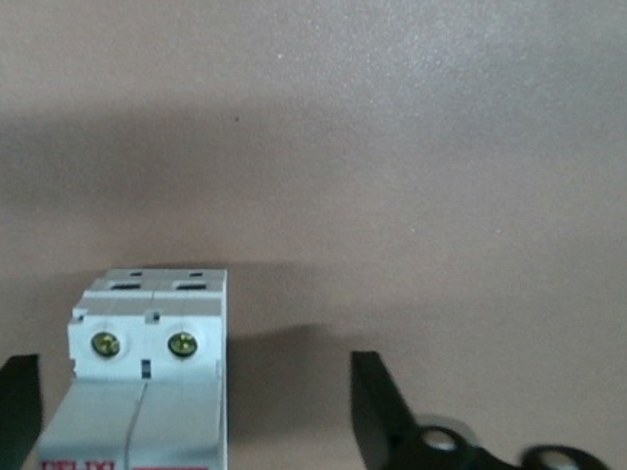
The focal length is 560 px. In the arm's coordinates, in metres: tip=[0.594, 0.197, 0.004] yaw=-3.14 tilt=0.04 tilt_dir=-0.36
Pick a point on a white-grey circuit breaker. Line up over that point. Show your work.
White-grey circuit breaker: at (145, 392)
Going straight down, the gripper lands at: (195, 366)
Error right in the image ≈ -0.007 m
Error up in the image ≈ 0.012 m, after correcting for the viewing angle (in raw pixels, the point is below the landing spot)
Image right, in the arm's axes = (cos(yaw), sin(yaw)) = (cos(-3.14), sin(-3.14)) = (-1.000, -0.002)
Image up, in the arm's axes = (-sin(yaw), cos(yaw)) = (0.002, -1.000)
Move = error right * image right + error up * image up = -0.007 * (-1.000, -0.002) + 0.012 * (0.002, -1.000) = (0.007, -0.012) m
Target = tip + move = (0.594, 0.197) + (0.007, -0.012) = (0.601, 0.185) m
Length of the move = sqrt(0.007^2 + (-0.012)^2) = 0.014 m
Already lined up (within 0.02 m)? 0.014 < 0.02, so yes
